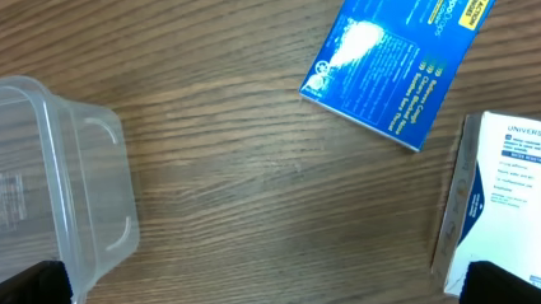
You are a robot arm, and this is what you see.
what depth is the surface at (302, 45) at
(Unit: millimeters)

285 mm

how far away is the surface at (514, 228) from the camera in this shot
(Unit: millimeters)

237 mm

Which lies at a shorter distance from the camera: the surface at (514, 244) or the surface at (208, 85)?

The surface at (514, 244)

